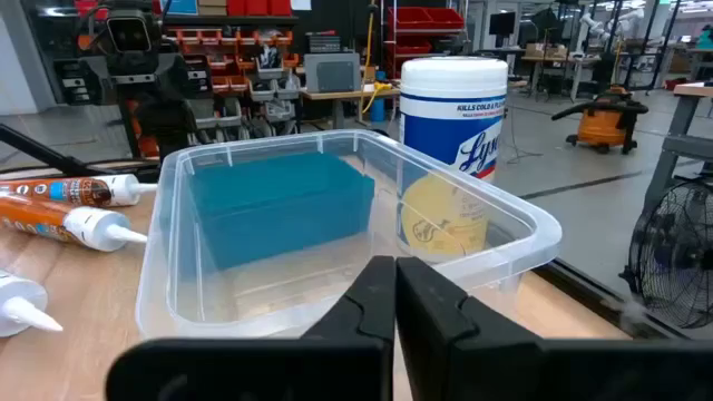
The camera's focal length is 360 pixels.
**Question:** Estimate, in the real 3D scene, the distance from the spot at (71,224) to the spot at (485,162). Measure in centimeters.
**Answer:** 47.9

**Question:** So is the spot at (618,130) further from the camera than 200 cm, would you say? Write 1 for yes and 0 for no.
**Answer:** 1

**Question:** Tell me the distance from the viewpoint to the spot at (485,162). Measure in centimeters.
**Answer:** 35.8

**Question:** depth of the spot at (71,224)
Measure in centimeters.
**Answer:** 42.6

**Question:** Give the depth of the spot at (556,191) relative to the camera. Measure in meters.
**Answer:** 2.659

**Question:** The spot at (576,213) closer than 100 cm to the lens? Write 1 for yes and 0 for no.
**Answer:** 0

